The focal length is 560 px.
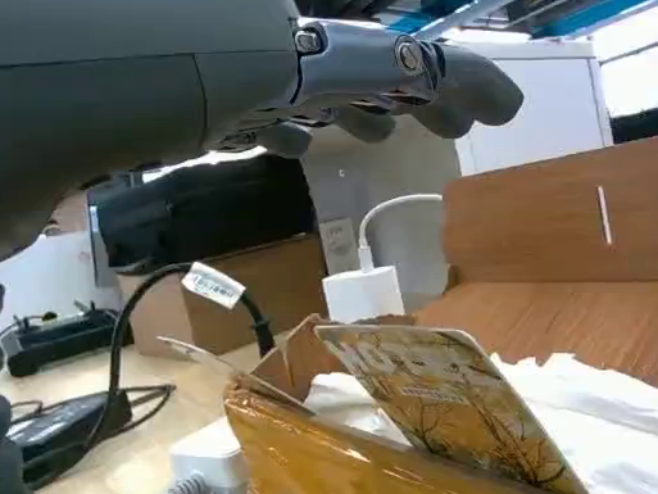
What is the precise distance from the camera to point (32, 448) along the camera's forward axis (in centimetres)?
38.2

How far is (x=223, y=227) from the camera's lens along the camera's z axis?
2.256 feet

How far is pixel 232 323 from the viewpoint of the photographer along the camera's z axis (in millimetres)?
706

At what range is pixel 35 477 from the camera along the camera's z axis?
0.371 m

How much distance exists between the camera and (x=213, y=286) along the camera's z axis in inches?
13.26

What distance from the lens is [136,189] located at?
2.353 feet

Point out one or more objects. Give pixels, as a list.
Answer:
- card [450,409]

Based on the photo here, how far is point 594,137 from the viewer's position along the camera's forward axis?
0.513m
